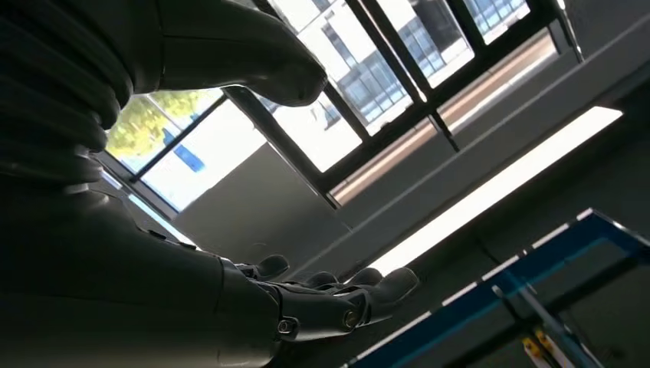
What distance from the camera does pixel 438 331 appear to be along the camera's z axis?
1380mm

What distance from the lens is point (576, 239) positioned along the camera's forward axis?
1.104 metres

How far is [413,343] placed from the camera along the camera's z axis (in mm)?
1396

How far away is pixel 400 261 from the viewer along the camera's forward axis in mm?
1670
